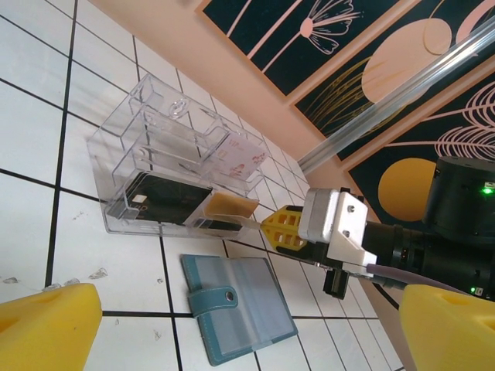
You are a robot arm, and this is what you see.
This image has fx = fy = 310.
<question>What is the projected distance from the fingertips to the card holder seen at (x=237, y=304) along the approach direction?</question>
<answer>Still 13.9 centimeters.</answer>
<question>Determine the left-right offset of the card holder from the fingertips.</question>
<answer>1.0 centimeters to the left or so.</answer>
